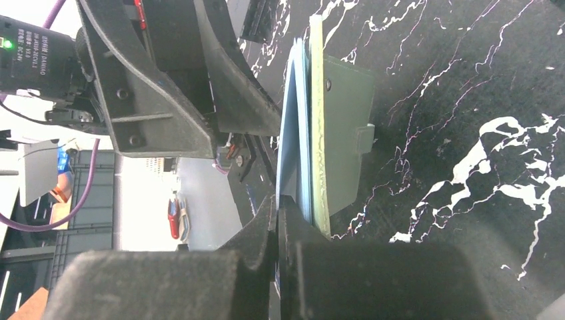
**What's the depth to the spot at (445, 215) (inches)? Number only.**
7.6

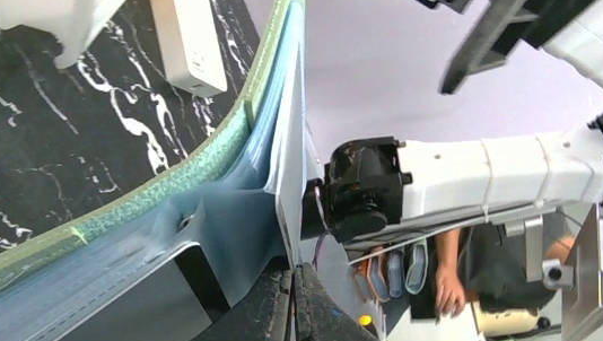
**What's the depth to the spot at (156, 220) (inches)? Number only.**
4.0

